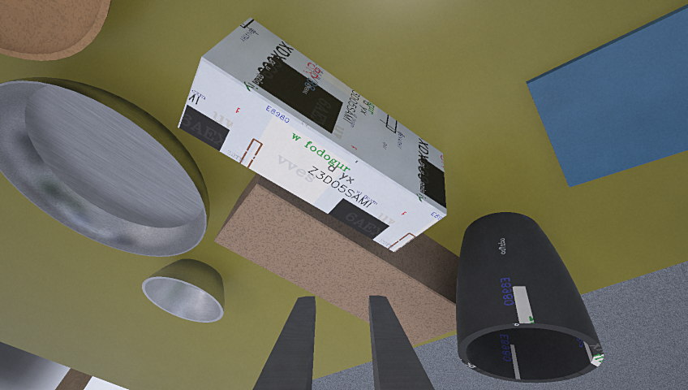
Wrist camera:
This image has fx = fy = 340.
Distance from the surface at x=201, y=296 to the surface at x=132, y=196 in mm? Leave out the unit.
123
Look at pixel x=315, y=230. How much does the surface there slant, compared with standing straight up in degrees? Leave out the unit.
90
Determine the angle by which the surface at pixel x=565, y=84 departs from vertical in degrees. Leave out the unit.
90
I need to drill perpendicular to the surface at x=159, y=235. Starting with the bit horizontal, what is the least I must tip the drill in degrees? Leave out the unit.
36
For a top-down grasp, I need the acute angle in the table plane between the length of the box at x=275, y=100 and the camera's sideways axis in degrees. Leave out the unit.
33
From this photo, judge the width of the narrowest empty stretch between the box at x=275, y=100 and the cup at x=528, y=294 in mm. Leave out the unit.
42
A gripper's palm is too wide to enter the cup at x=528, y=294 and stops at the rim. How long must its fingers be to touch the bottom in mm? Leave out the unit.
67
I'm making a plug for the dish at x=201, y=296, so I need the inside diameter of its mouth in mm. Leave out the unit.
65
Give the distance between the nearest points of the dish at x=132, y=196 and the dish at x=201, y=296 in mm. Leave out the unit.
22
